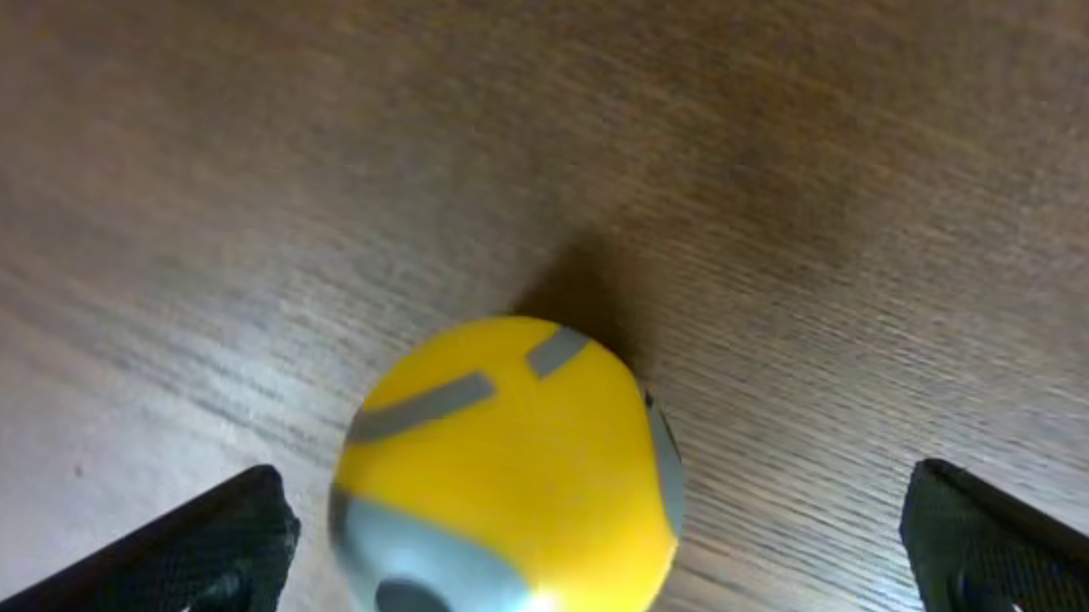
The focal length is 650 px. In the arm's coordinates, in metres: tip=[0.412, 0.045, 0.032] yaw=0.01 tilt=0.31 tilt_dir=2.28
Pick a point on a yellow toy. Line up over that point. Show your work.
Yellow toy: at (507, 503)
Where the gripper would land: (598, 498)
Error right in the picture ≈ -0.011 m
Error up in the picture ≈ 0.003 m
Picture right, in the arm's axes = (cos(yaw), sin(yaw)) = (cos(0.01), sin(0.01)) = (1.000, 0.010)
Picture up, in the arm's axes = (-sin(yaw), cos(yaw)) = (-0.010, 1.000)
Move = error right * picture right + error up * picture up = -0.011 * (1.000, 0.010) + 0.003 * (-0.010, 1.000) = (-0.011, 0.003) m
New position = tip + move = (0.412, 0.045) + (-0.011, 0.003) = (0.401, 0.048) m
Distance to move = sqrt((-0.011)^2 + 0.003^2) = 0.011 m
Lined up to begin with (within 0.02 m)? 0.011 < 0.02, so yes
